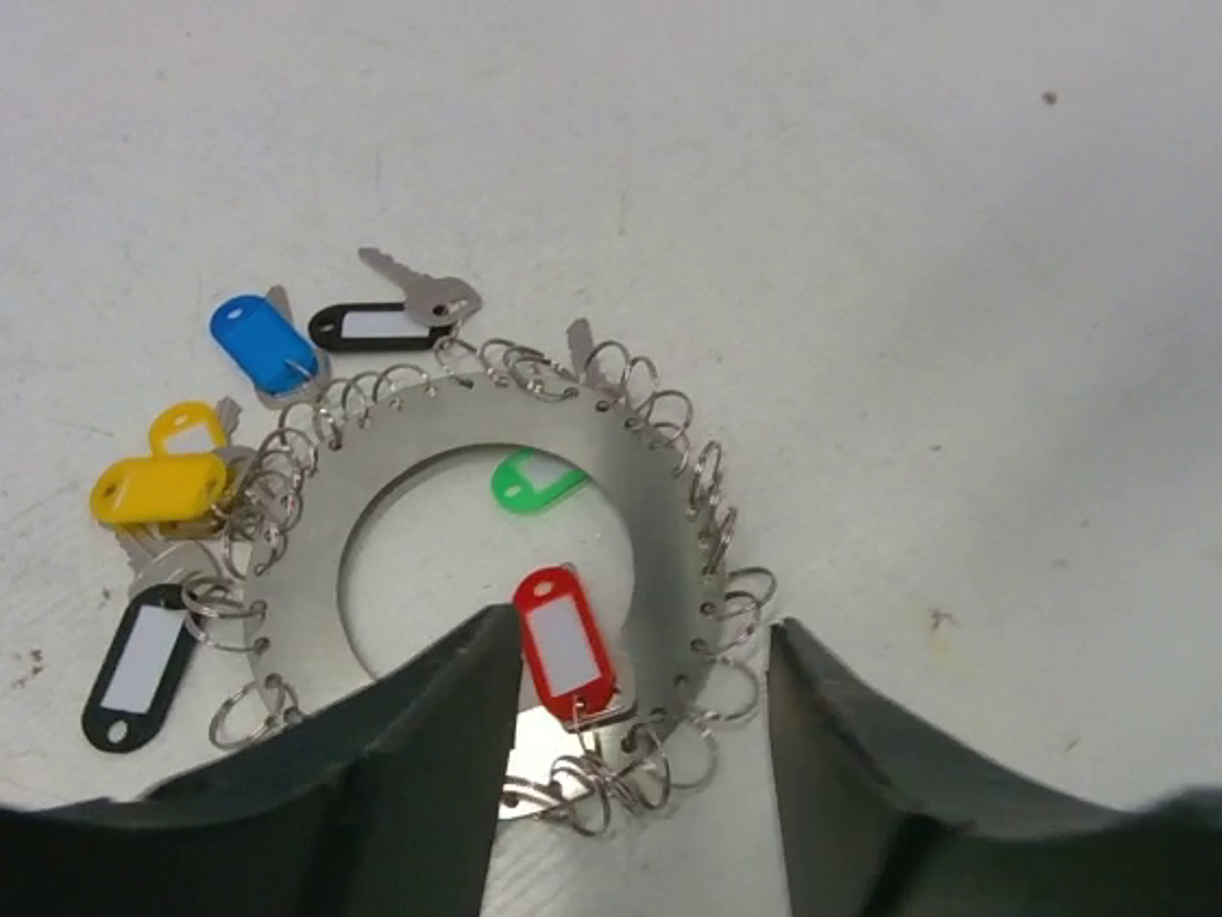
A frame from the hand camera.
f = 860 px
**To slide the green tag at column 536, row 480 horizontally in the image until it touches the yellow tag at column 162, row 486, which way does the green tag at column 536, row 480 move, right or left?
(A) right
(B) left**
(B) left

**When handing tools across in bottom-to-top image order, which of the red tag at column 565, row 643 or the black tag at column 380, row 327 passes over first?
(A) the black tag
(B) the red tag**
(B) the red tag

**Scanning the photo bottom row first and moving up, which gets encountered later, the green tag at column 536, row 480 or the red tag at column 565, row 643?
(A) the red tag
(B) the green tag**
(B) the green tag

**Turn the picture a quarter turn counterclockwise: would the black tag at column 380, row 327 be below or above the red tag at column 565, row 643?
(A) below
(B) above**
(A) below

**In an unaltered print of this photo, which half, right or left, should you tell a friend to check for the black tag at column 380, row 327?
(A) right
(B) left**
(B) left

